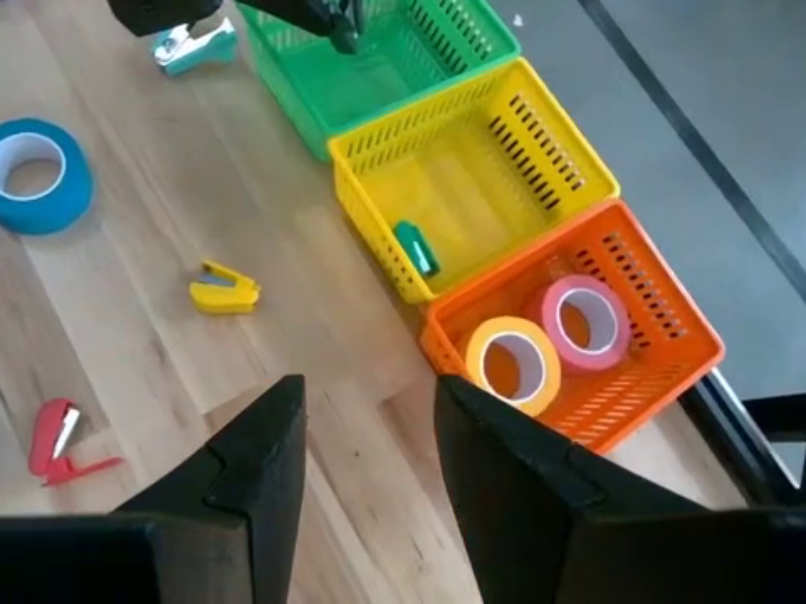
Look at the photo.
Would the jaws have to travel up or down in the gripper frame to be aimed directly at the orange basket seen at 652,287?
You'd move down.

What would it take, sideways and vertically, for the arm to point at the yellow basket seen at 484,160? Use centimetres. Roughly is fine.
Slide 10 cm right and 2 cm up.

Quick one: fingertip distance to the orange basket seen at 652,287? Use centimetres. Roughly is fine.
Something like 29 cm.

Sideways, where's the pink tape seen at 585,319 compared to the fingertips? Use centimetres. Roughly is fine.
16 cm right.

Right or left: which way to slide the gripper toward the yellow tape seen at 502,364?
Right for the yellow tape seen at 502,364.

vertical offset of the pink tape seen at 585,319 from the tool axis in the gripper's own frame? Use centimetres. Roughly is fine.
The up/down offset of the pink tape seen at 585,319 from the tool axis, in gripper coordinates, is 8 cm down.

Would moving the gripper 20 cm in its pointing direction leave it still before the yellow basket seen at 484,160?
yep

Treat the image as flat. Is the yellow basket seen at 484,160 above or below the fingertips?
The yellow basket seen at 484,160 appears above the fingertips in the image.

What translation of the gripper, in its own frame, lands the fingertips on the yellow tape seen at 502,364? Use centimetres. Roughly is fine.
Shift 10 cm right, 10 cm down and 21 cm forward.

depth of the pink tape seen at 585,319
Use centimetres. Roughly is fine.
Estimated at 35 cm.

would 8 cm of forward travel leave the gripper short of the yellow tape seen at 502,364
yep

